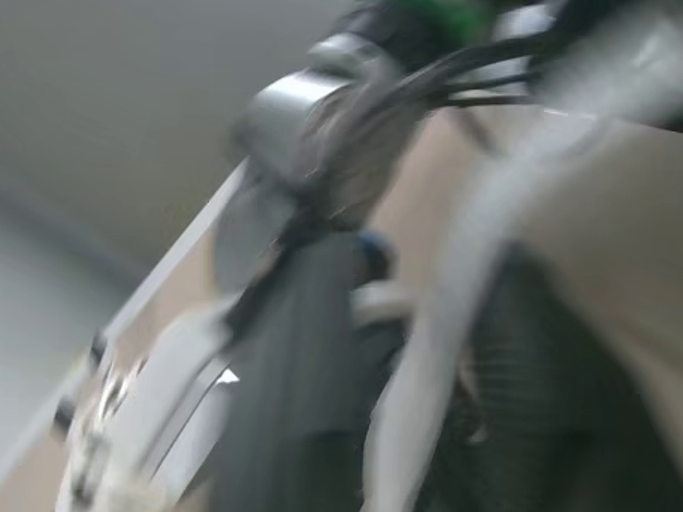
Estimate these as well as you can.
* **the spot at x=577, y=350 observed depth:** 7 cm
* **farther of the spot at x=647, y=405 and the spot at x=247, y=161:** the spot at x=247, y=161
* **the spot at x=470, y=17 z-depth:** 25 cm
